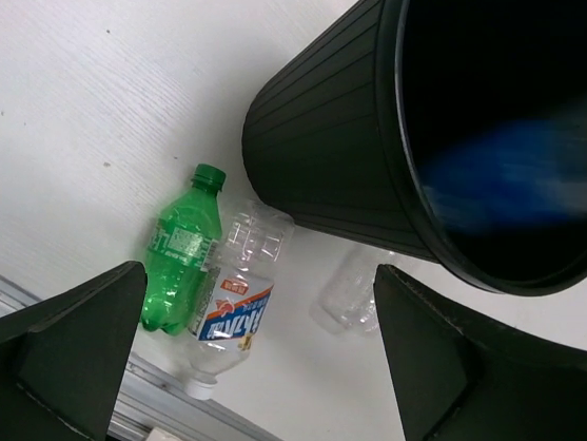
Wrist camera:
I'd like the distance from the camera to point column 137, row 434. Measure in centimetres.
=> approx. 40.3 centimetres
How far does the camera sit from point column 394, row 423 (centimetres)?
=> approx. 56.0 centimetres
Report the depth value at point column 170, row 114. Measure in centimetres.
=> approx. 41.0 centimetres
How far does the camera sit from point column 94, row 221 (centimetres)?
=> approx. 38.1 centimetres
